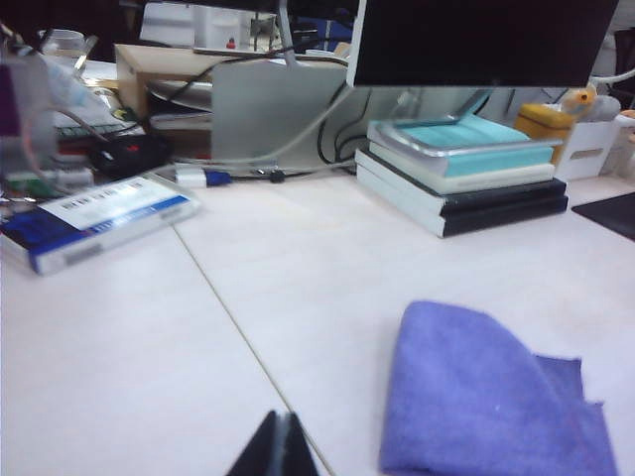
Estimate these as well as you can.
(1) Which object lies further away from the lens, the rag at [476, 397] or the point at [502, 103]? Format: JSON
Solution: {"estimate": "point at [502, 103]"}
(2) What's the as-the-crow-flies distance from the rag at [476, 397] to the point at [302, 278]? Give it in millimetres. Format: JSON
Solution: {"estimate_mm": 218}
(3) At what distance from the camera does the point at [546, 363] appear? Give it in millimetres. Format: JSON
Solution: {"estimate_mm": 413}
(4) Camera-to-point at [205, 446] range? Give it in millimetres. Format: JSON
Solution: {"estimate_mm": 307}
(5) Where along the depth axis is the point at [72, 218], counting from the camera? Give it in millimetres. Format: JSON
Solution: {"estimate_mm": 491}
